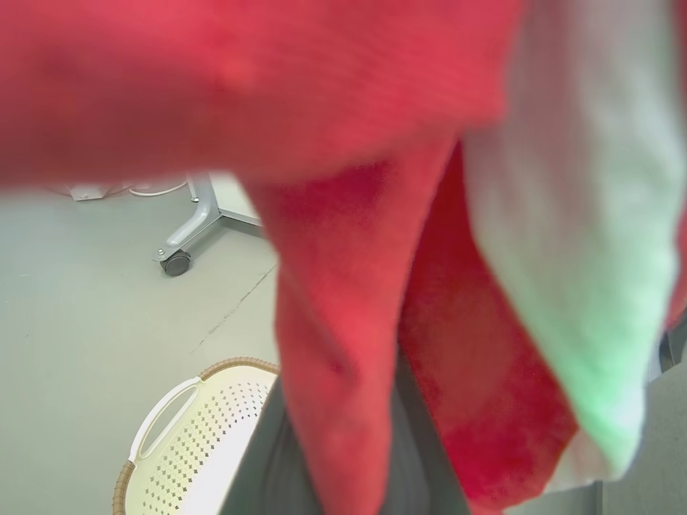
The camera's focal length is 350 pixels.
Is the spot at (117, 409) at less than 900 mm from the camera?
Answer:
Yes
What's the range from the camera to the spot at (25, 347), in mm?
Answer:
Around 677 mm
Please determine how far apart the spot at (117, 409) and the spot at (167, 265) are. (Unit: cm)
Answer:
Around 31.5 cm
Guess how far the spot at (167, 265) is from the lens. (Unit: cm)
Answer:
Around 79.1 cm
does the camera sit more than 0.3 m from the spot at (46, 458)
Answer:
Yes
